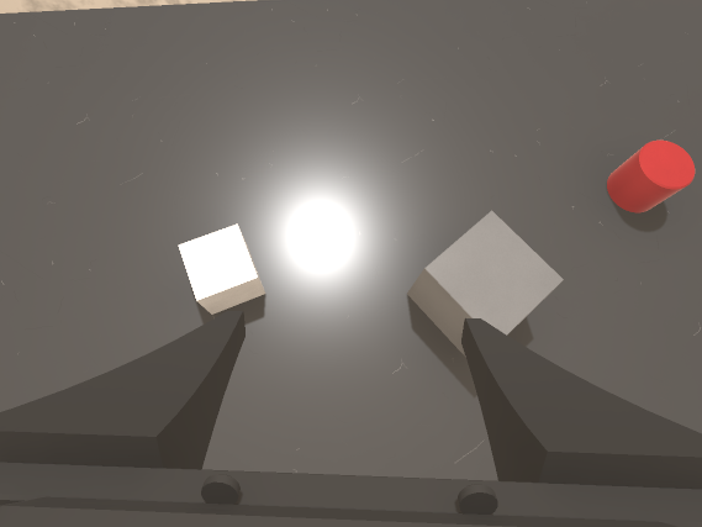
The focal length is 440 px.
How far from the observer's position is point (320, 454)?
240mm

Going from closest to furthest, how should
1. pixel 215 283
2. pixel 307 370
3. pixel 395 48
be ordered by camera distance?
pixel 215 283 < pixel 307 370 < pixel 395 48

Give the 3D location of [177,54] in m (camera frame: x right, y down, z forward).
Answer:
(-0.127, -0.152, 0.320)

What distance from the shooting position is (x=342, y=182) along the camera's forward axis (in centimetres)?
29.4

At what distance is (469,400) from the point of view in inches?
10.00

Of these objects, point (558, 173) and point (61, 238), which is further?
point (558, 173)

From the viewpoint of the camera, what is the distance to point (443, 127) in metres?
0.313

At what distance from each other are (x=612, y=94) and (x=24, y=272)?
1.369ft

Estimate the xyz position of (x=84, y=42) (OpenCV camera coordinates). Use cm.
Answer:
(-19.4, -16.1, 31.9)

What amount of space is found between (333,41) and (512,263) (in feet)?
0.719

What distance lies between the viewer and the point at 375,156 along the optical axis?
0.302 m

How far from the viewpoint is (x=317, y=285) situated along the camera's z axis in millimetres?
270

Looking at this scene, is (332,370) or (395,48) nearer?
(332,370)

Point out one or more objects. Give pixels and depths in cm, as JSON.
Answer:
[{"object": "block", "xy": [484, 280], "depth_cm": 22.4}, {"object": "cylinder", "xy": [650, 175], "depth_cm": 26.9}, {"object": "cube", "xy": [221, 269], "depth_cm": 23.5}]

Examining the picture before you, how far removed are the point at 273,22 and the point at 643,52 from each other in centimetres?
28.7

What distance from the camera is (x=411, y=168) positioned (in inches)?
11.84

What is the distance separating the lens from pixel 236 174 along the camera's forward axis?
292 mm

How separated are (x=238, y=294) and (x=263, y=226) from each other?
53 millimetres
